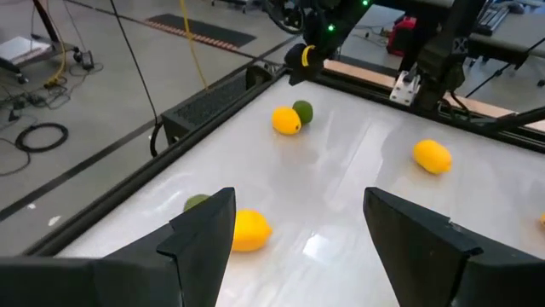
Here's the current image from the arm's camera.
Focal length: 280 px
Question: What forward advance puts the fingertips level with the toy lemon @ (252, 229)?
Answer: That'd be 7.8 inches.

Question: Measure the sideways offset of the toy lemon @ (252, 229) from the jaws.
Answer: Approximately 1.5 inches left.

Question: To point directly at the toy lemon @ (252, 229), which way does the arm need to shift in the wrist camera view, upward or downward?
Answer: Direction: down.

